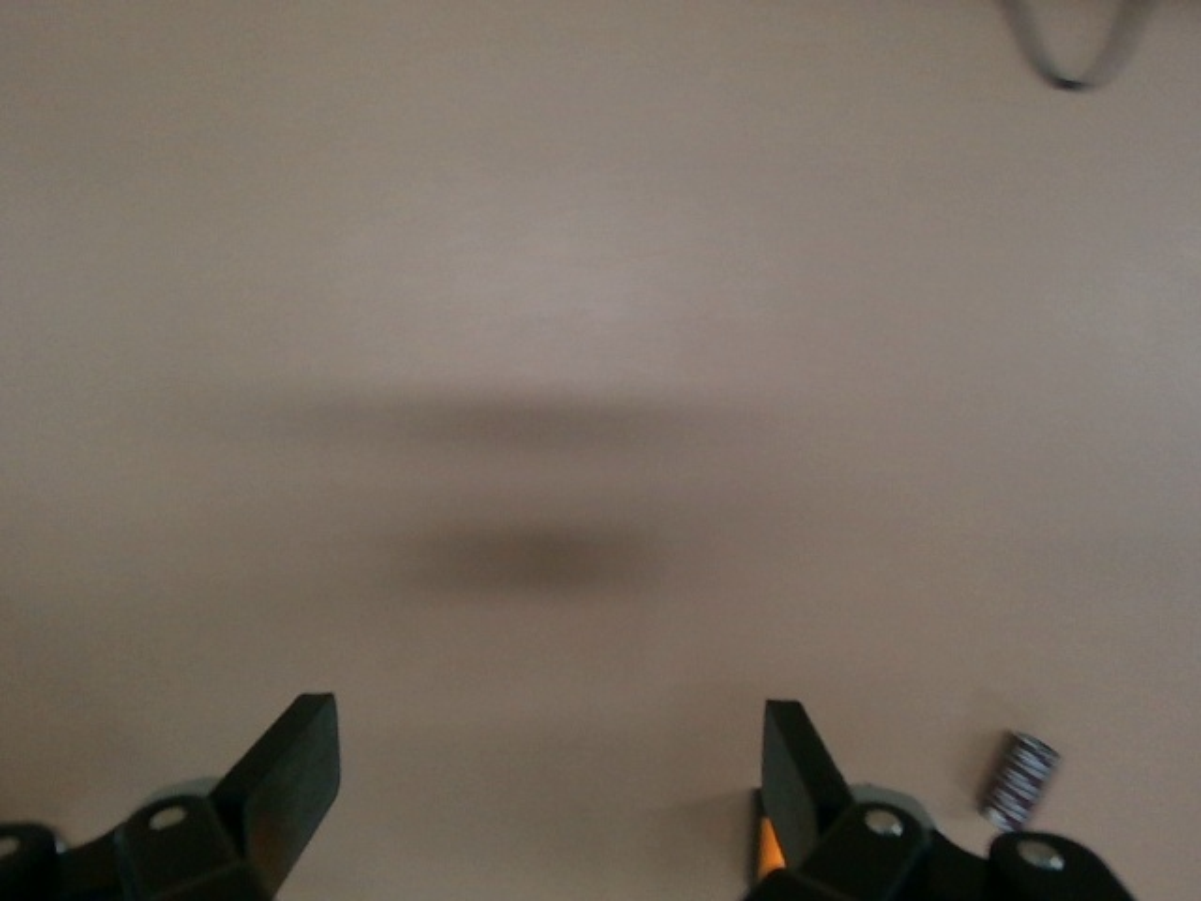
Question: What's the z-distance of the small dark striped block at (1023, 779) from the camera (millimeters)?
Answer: 483

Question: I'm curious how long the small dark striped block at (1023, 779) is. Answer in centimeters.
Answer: 6.4

